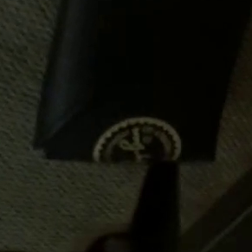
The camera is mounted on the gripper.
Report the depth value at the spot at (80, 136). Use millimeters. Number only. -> 232
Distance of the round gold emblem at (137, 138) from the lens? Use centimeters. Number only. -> 23.6
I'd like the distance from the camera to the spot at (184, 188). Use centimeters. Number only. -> 29.9
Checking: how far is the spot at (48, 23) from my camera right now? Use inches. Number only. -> 9.9
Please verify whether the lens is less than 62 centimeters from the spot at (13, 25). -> Yes.
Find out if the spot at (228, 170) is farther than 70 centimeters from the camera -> No.
